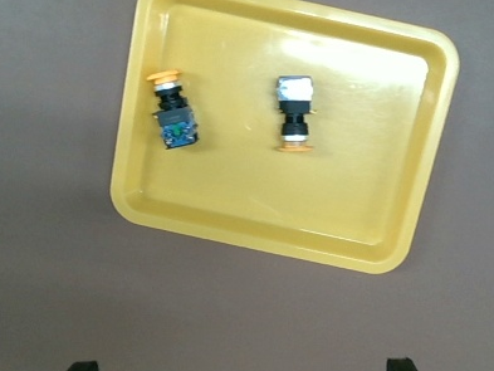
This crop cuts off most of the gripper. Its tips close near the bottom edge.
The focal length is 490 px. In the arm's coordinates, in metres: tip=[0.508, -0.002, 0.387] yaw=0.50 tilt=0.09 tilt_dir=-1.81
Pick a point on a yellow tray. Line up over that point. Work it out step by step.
Yellow tray: pixel (338, 204)
Spot straight below the gripper: (284, 179)
Offset right in the picture ~ 0.060 m
Offset up in the picture ~ -0.028 m
Picture right, in the arm's axes = (cos(yaw), sin(yaw)) = (cos(0.50), sin(0.50)) = (0.878, 0.479)
Picture up, in the arm's axes = (-sin(yaw), cos(yaw)) = (-0.479, 0.878)
Move = offset right * picture right + offset up * picture up = 0.060 * (0.878, 0.479) + (-0.028) * (-0.479, 0.878) = (0.066, 0.004) m
Goal = tip + move = (0.508, -0.002) + (0.066, 0.004) = (0.574, 0.002) m
Distance to move = sqrt(0.066**2 + 0.004**2) = 0.066 m
Lined up to begin with (within 0.02 m)? 0.066 >= 0.02, so no
